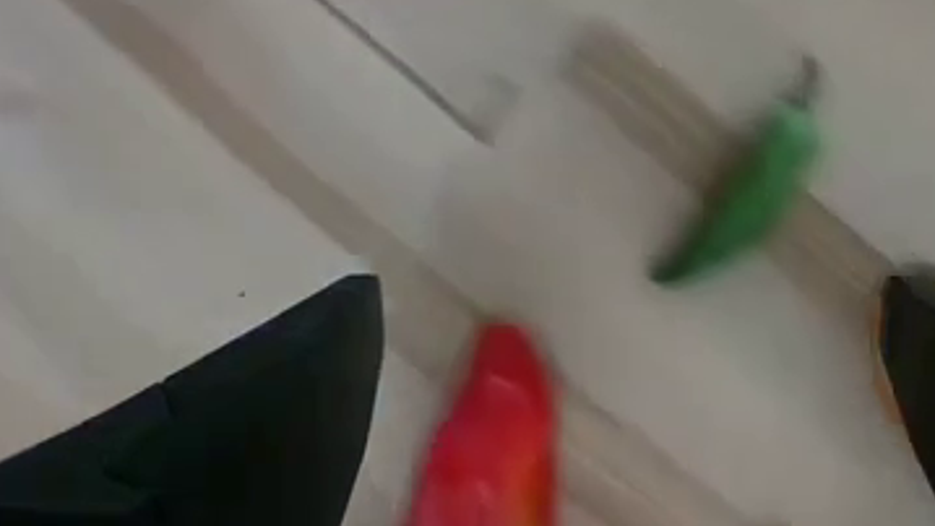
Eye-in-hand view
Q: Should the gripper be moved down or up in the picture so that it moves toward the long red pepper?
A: down
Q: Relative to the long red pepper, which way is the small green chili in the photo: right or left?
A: right
